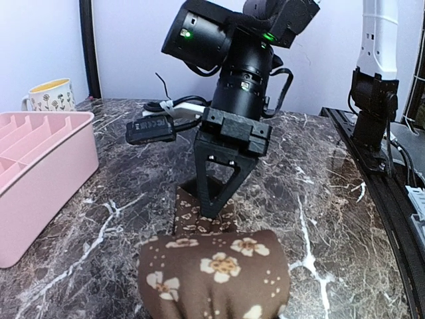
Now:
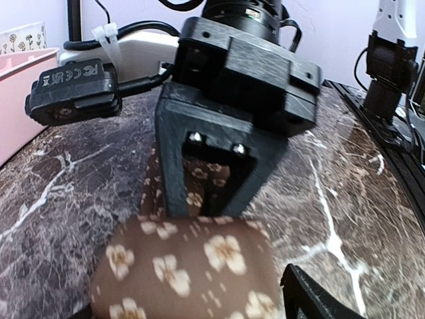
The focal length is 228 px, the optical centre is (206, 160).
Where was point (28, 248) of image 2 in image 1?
[96, 274]
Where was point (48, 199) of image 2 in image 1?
[104, 238]
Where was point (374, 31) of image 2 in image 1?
[357, 67]
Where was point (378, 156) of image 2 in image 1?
[361, 184]
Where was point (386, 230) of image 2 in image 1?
[355, 249]
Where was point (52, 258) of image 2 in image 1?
[115, 278]
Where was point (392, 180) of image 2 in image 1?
[370, 205]
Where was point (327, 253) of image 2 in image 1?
[302, 268]
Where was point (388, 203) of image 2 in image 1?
[362, 226]
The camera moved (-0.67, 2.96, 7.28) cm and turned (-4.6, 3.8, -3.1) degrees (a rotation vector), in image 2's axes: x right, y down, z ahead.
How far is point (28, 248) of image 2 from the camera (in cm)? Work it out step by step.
Match in image 1: (96, 274)
Lens distortion: too large to triangulate
Depth by eye ≈ 10.8 cm
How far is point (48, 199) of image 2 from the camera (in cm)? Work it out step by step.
Match in image 1: (104, 238)
Lens distortion: too large to triangulate
Depth by eye ≈ 14.3 cm
